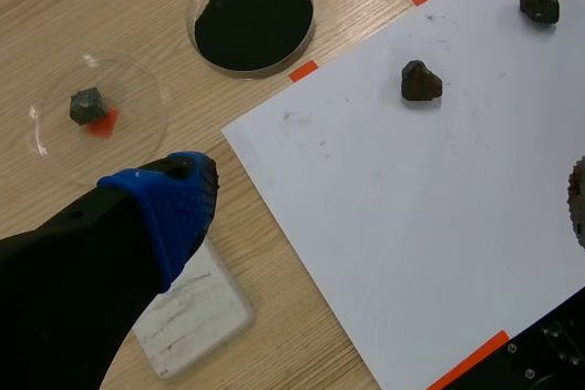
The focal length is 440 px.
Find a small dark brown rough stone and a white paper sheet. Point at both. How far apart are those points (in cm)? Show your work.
Small dark brown rough stone: at (420, 81), depth ≈ 27.3 cm
White paper sheet: at (464, 235), depth ≈ 26.7 cm
Gap in the image plane ≈ 9.9 cm
Depth gap = 27.3 - 26.7 = 0.6 cm
Distance = √(gap in the image plane² + depth gap²) = √(9.9² + 0.6²) = 9.9 cm
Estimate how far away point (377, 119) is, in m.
0.29
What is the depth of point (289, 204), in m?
0.28
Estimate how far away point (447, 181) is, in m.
0.28
